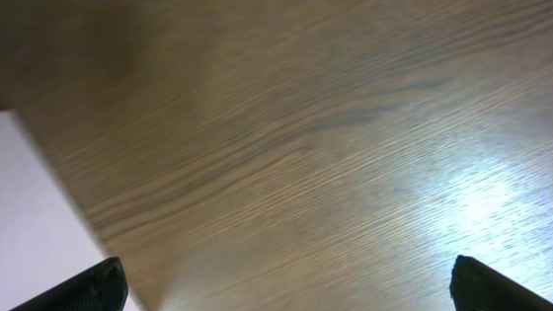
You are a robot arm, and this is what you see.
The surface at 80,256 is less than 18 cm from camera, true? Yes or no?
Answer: No.
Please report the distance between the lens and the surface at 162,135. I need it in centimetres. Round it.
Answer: 22 cm.
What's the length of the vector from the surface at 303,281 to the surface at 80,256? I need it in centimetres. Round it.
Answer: 17 cm.
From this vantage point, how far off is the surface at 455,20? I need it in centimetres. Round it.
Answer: 20 cm.
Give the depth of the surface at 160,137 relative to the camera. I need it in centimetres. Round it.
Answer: 22 cm.
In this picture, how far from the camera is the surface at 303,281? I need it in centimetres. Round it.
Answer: 24 cm.
